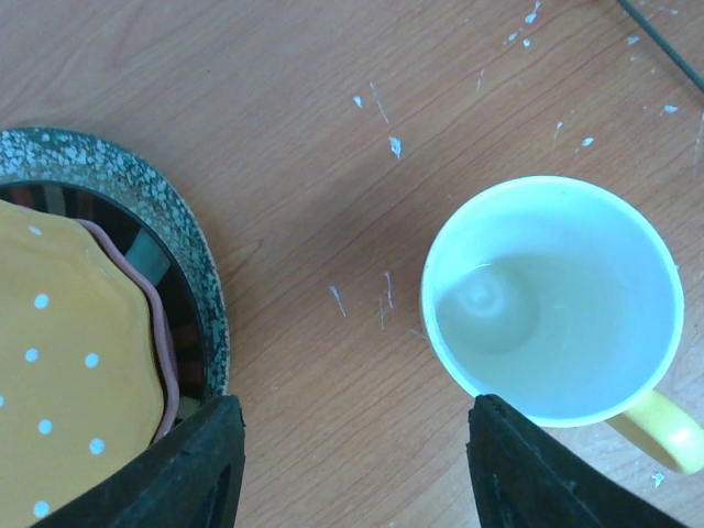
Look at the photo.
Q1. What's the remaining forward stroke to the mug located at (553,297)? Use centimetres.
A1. Roughly 11.5 centimetres.

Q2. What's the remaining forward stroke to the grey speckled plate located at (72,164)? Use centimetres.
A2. Roughly 19.6 centimetres.

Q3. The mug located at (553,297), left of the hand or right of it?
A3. Right.

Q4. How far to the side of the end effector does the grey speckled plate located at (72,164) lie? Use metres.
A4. 0.178 metres left.

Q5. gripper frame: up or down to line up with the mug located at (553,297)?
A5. Down.

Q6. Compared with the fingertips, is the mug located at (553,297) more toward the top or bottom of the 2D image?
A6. Top.

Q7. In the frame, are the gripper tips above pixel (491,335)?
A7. No.

